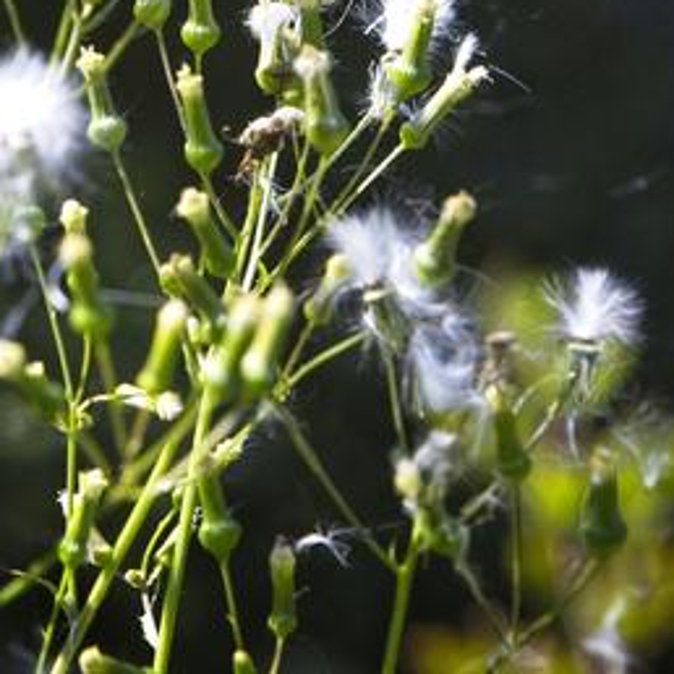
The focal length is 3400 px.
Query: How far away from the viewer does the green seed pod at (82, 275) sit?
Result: around 0.349 m
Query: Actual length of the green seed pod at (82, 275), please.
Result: around 0.014 m
